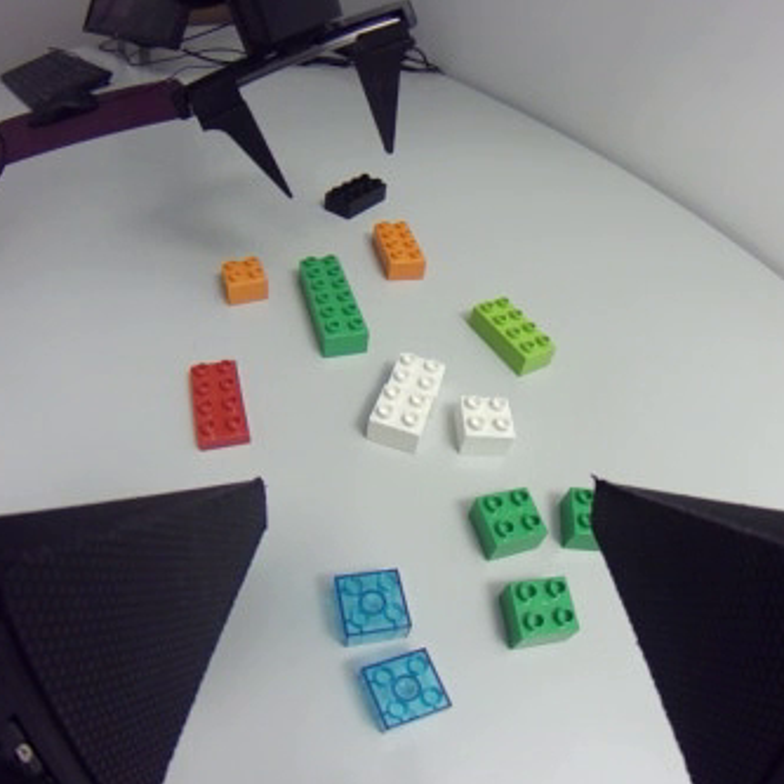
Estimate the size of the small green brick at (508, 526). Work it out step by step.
Real span ~ 3.5 cm
Opposite edges: (494, 493), (519, 552)
Span in the image = sqrt((519 - 494)**2 + (552 - 493)**2) = 64 px
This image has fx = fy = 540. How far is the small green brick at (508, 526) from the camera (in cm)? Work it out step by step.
Depth = focal length * real span / span in the image = 540 * 3.5 / 64 = 29.5 cm
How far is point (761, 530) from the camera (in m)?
0.061
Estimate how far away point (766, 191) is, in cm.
61.6
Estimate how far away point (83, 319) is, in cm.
34.6
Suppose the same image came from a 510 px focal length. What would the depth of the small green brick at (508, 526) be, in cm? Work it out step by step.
Depth = focal length * real span / span in the image = 510 * 3.5 / 64 = 27.9 cm
